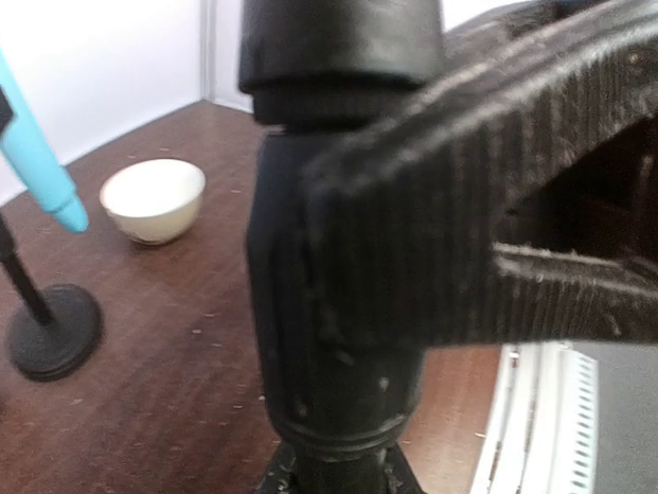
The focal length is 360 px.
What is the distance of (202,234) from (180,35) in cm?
51.8

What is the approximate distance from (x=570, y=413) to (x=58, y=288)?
1.759 ft

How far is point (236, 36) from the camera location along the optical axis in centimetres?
68.0

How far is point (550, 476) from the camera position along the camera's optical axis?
22.9 centimetres

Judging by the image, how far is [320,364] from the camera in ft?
0.14

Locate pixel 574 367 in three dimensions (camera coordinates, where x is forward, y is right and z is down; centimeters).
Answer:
(32.2, 27.9, 13.4)

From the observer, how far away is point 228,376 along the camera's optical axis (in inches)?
10.97

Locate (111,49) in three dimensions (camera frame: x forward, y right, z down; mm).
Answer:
(500, -394, -362)

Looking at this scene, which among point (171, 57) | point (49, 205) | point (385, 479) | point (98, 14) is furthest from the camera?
point (171, 57)

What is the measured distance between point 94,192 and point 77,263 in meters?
0.15

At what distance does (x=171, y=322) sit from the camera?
1.012ft

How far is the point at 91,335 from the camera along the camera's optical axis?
26.8cm

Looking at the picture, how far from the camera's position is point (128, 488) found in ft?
0.63

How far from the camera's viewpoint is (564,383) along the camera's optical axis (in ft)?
1.00

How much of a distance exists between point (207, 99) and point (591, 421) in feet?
3.06

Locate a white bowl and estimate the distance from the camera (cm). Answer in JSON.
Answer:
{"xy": [153, 198], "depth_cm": 40.1}

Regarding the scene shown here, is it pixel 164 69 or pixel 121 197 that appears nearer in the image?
pixel 121 197
